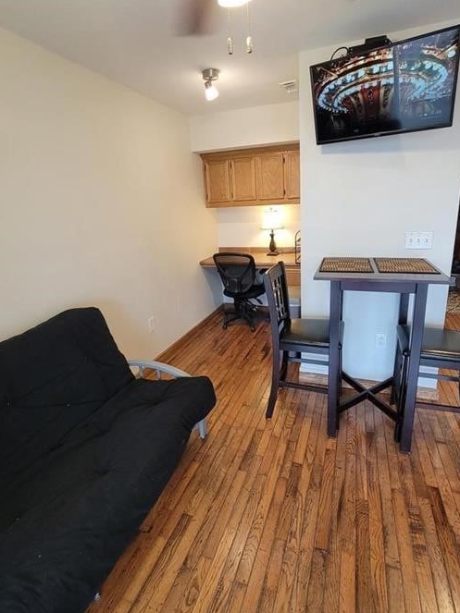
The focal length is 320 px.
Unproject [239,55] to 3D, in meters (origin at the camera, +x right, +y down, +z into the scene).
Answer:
(0.07, -1.73, 2.11)

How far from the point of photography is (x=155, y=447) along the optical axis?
1537 mm

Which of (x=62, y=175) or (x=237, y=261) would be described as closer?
(x=62, y=175)

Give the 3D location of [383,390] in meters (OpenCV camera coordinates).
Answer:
(1.20, 0.65, 2.50)

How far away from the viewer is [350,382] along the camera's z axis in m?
2.33

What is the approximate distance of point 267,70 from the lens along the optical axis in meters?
2.37

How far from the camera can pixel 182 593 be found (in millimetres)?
1368

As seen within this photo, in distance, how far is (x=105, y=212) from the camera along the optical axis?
98.7 inches

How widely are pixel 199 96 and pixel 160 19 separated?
4.38ft

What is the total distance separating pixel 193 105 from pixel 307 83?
1.46 meters

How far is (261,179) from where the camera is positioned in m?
3.75

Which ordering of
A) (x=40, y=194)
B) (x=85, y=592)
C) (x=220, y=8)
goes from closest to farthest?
(x=85, y=592), (x=220, y=8), (x=40, y=194)

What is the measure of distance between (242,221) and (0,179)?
9.66 ft

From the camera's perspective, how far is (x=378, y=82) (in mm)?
1721

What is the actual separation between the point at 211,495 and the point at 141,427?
1.78ft

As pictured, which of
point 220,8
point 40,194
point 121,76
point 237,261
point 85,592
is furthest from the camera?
point 237,261

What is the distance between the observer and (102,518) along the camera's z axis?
125cm

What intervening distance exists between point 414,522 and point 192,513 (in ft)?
3.51

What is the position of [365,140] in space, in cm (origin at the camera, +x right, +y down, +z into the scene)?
(94, -115, 212)

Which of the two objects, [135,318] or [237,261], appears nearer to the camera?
[135,318]

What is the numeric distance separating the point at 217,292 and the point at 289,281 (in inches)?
43.4

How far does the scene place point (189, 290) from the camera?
3.82 m

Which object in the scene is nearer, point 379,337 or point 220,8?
point 220,8
